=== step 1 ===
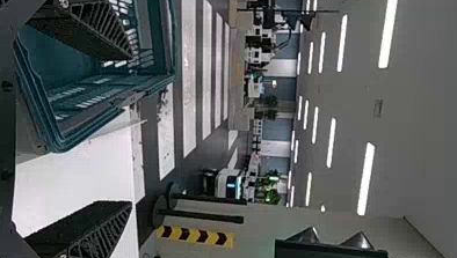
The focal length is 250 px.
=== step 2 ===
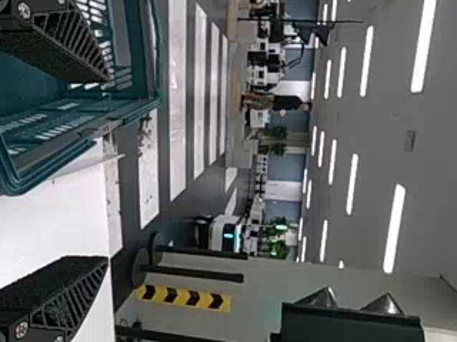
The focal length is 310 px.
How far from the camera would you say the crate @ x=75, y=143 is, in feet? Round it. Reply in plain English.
It's roughly 1 ft from the lens.
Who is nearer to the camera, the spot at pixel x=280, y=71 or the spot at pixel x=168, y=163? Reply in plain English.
Should be the spot at pixel x=168, y=163.
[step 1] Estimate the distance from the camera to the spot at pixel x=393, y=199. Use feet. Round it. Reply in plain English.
Estimated at 10 ft.
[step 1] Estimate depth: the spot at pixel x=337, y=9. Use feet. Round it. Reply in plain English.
It's about 21 ft away.
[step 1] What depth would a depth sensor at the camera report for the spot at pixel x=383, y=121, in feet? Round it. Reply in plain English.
Roughly 12 ft.
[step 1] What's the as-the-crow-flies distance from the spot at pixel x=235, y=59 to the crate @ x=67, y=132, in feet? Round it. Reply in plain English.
About 23 ft, straight-line.
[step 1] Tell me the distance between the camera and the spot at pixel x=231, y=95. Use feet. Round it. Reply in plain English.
Roughly 22 ft from the viewpoint.
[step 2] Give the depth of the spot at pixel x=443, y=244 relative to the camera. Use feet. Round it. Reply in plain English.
Around 9 ft.
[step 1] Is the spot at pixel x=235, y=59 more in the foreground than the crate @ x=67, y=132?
No.
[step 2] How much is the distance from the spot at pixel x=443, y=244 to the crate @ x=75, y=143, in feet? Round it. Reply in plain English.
I'd say 11 ft.
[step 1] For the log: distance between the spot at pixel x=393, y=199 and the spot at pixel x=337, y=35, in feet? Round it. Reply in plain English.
Somewhere around 15 ft.
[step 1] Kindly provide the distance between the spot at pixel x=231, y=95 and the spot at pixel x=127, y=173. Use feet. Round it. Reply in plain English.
Roughly 21 ft.
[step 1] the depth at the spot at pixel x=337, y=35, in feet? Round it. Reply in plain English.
Its depth is about 21 ft.
